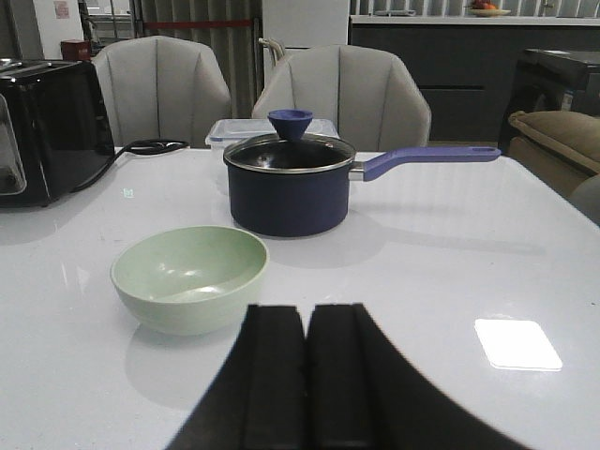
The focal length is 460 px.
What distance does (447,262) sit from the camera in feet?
1.809

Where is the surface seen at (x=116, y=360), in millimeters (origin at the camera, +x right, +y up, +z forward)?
(-151, -122, 389)

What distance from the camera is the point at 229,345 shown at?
1.347 ft

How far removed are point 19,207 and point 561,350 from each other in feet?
2.207

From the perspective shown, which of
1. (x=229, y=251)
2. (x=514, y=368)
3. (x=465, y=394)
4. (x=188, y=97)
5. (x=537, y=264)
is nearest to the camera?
(x=465, y=394)

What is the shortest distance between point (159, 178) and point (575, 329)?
64.1cm

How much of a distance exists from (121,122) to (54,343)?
3.731 ft

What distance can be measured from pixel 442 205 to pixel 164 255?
425mm

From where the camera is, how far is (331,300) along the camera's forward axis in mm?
474

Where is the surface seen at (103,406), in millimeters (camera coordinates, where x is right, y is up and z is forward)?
(-143, -142, 344)

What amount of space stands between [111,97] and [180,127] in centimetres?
21.6

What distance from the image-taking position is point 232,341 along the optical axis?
416mm

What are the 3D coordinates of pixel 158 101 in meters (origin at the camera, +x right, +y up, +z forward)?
(-0.434, 0.354, 1.459)

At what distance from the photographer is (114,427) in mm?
326

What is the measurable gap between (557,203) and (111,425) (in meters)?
0.686

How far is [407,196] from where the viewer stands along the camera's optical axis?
2.441 ft

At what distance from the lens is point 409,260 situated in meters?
0.554

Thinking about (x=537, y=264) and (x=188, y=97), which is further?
(x=188, y=97)

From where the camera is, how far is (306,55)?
129.1 cm

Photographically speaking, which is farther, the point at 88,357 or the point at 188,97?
the point at 188,97

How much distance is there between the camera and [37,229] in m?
0.609

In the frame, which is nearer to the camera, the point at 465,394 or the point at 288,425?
the point at 288,425

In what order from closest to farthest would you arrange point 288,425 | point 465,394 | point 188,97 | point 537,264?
point 288,425
point 465,394
point 537,264
point 188,97
